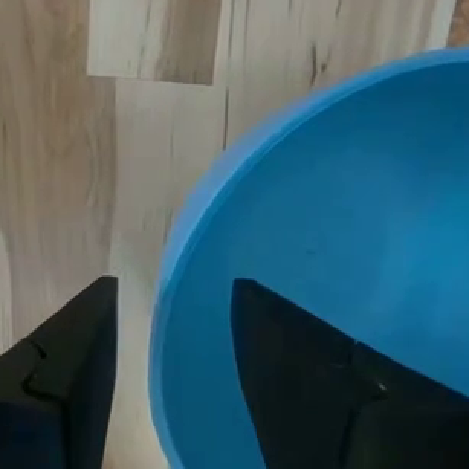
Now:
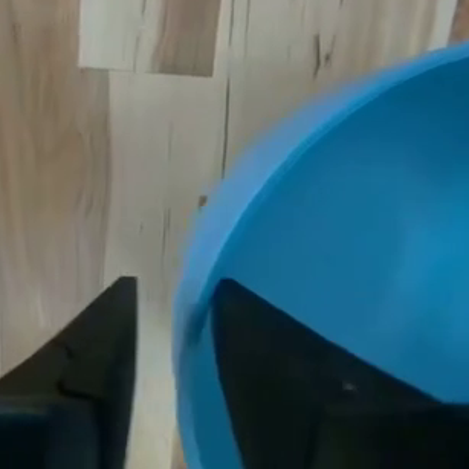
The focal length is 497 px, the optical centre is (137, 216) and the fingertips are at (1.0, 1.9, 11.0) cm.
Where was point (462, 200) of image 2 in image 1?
[445, 205]
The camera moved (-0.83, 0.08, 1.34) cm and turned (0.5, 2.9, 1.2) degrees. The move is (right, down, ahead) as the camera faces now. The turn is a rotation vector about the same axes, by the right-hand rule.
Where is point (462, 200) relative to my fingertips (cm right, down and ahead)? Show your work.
In image 1: (445, 205)
Lens distortion: small
With the camera's turn undone = (445, 205) rotated by (-0.5, -2.9, -1.2) degrees = (411, 204)
Parallax in x = 411 − 462 = -51 px
Pixels from centre = 411 − 137 = 274 px
Depth = (focal length × move right − pixels from centre × move ahead) ÷ parallax = (497 × (-0.83) − 274 × 1.34) ÷ (-51) = (-412.51 − 367.16) ÷ (-51) = -779.67 ÷ (-51) = 15.3 cm
Right of the camera = (x − centre x) × depth ÷ focal length = (462 − 137) × 15.3 ÷ 497 = 10.0 cm
Down from the camera = (y − centre y) × depth ÷ focal length = (200 − 216) × 15.3 ÷ 497 = -0.5 cm
From the fingertips = (right, down, depth) − fingertips = (10.0, -0.5, 15.3) − (1.0, 1.9, 11.0) = (9.0, -2.4, 4.3) cm
Would closing now pinch that exact spot? no
